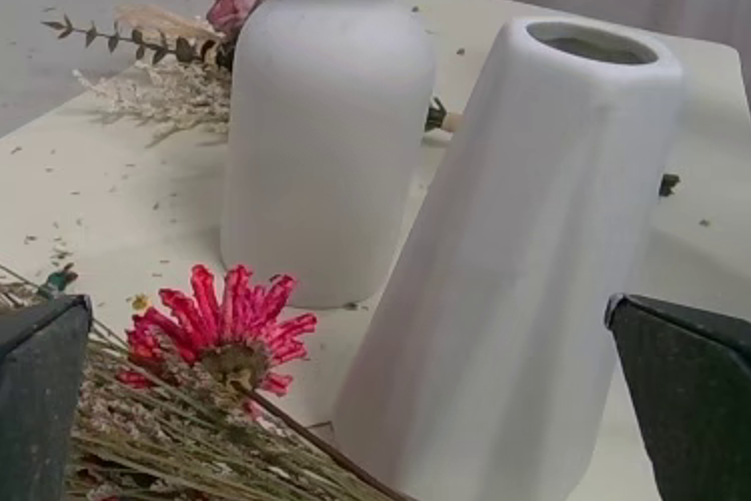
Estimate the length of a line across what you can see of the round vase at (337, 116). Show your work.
Actual size ≈ 7.0 cm
Opposite edges: (233, 103), (422, 127)
Size in pixels = √((422 - 233)² + (127 - 103)²) = 191 px
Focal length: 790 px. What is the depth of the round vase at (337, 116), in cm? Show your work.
Depth = focal length · actual size / size in pixels = 790 · 7.0 / 191 = 29.0 cm
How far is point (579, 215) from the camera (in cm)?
17.6
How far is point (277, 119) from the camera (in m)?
0.283
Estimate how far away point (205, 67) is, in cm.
45.7
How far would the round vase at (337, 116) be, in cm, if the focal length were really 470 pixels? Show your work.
Depth = focal length · actual size / size in pixels = 470 · 7.0 / 191 = 17.2 cm
